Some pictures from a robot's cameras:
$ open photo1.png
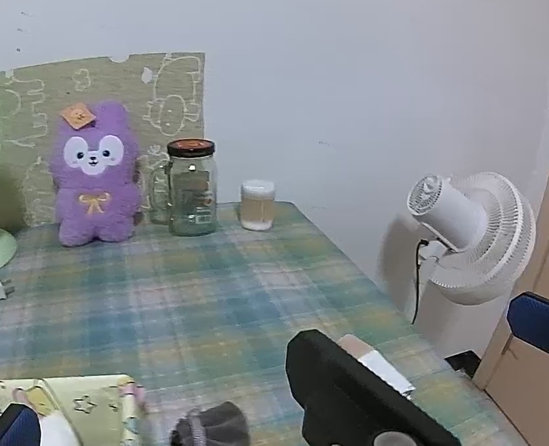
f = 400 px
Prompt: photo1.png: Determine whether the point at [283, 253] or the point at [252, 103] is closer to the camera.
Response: the point at [283, 253]

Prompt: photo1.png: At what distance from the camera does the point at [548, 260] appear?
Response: 41.5 inches

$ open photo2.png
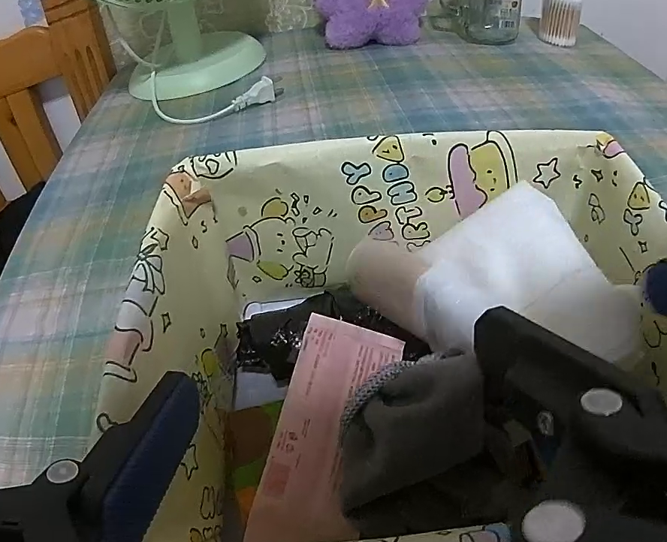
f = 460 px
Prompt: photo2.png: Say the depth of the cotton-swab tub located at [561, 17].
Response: 18.9 inches

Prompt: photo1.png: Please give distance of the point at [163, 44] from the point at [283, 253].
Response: 15.1 inches

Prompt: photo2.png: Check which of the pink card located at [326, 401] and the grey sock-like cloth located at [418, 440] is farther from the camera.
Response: the pink card

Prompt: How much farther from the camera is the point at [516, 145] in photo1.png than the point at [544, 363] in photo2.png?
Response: 35.8 inches

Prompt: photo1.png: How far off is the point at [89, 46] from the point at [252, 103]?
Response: 11.5 inches

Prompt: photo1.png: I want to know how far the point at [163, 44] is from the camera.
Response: 23.4 inches

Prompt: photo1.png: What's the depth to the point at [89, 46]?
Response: 21.6 inches

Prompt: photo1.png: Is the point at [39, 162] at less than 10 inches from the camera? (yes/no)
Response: no

